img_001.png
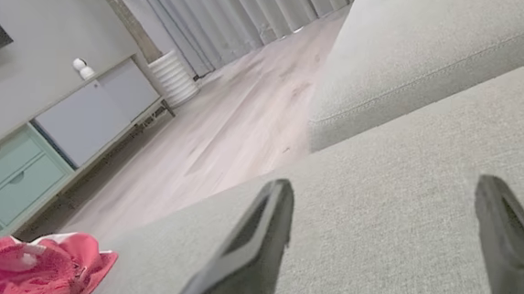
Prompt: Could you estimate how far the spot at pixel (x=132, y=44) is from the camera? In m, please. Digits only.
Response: 3.87

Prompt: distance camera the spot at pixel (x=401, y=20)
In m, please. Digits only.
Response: 0.79

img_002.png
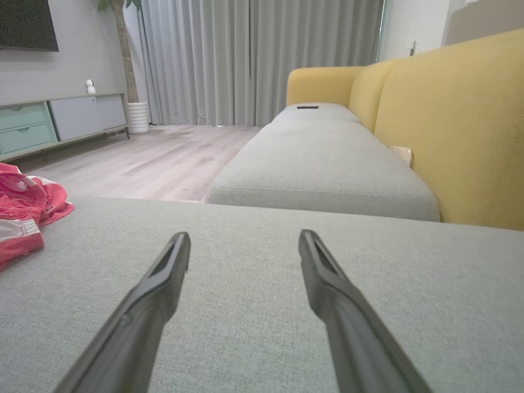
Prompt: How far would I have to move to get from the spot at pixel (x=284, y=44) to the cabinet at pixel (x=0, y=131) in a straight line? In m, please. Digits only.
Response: 3.05

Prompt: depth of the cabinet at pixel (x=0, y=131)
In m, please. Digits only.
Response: 1.67

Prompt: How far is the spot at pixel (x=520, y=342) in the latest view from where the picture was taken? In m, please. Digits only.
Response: 0.21

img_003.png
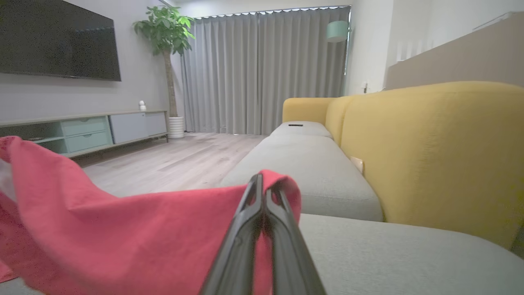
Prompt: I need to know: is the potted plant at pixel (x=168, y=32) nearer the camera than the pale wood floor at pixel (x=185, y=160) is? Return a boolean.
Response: false

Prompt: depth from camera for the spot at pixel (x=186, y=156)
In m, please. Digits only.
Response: 2.39

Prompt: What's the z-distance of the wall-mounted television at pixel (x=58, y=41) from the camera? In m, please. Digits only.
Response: 1.80

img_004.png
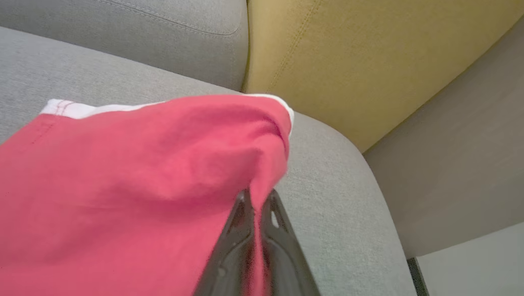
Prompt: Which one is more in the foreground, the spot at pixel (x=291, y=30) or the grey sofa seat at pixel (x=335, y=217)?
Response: grey sofa seat at pixel (x=335, y=217)

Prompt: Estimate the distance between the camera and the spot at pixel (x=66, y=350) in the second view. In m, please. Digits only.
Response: 0.19

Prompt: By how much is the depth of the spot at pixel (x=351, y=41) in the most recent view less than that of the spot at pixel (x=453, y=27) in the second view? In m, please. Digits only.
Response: 1.11

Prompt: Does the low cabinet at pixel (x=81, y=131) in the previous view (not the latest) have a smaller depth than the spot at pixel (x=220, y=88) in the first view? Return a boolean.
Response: true

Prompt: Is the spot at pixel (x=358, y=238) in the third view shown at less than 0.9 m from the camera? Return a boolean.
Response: true

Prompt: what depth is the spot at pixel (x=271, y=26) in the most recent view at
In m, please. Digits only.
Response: 0.43

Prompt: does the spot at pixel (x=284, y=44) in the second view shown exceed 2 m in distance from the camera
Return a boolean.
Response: true

